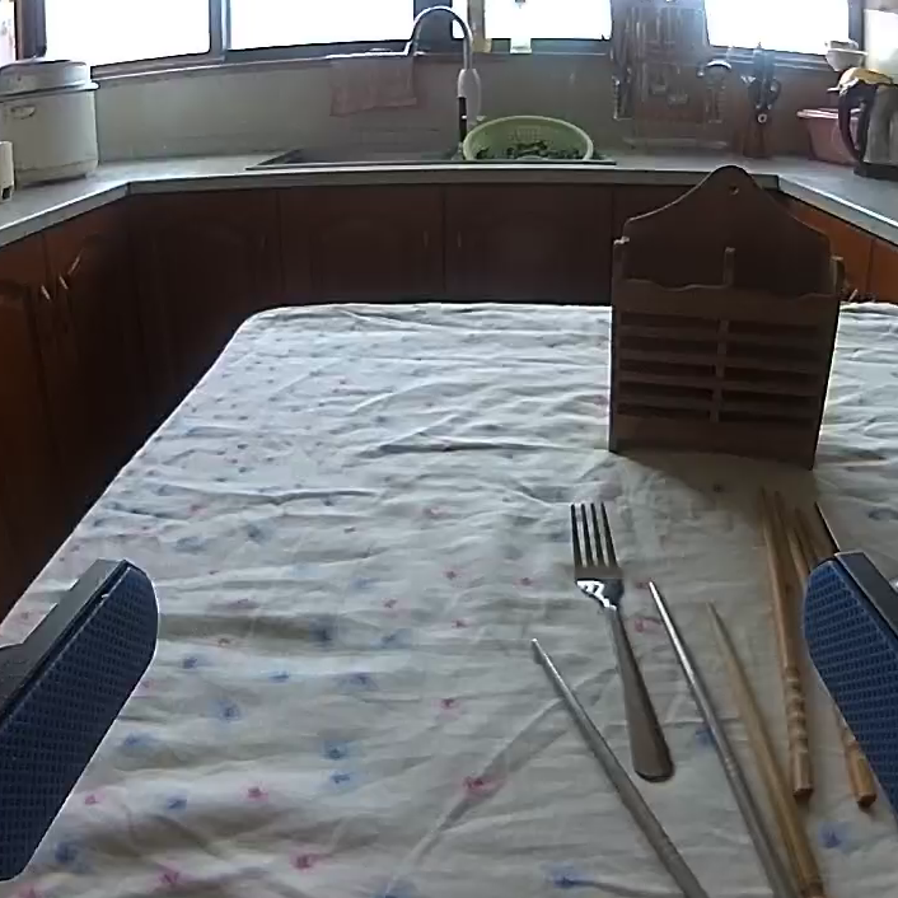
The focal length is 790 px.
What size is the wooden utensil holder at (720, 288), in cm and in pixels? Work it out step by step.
Physical size ≈ 19.3 cm
Edge pixels: (712, 451), (735, 167)
Size in pixels = √((735 - 712)² + (451 - 167)²) = 285 px
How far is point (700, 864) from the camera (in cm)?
21.4
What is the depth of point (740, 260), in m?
0.487
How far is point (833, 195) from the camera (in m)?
1.338
